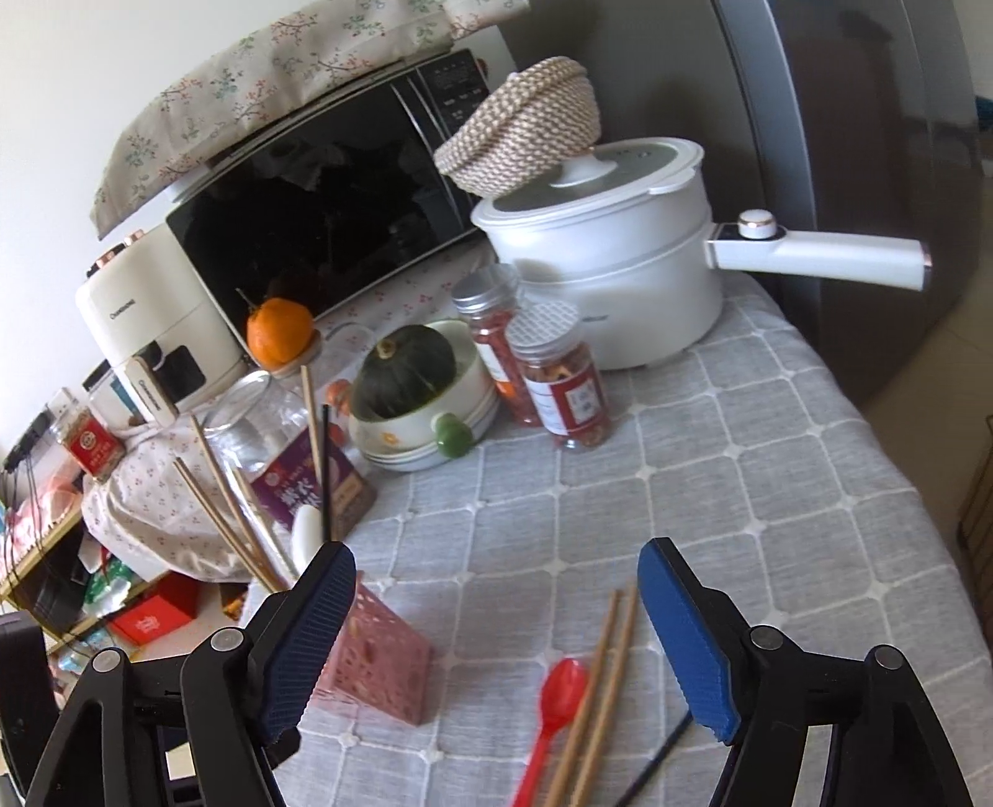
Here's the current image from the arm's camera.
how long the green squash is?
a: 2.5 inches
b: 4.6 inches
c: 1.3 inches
b: 4.6 inches
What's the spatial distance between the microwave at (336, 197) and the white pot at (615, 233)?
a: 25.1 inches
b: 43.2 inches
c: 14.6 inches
c: 14.6 inches
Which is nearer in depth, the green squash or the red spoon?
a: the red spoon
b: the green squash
a: the red spoon
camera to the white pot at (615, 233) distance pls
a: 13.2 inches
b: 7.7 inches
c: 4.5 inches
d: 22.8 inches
a: 13.2 inches
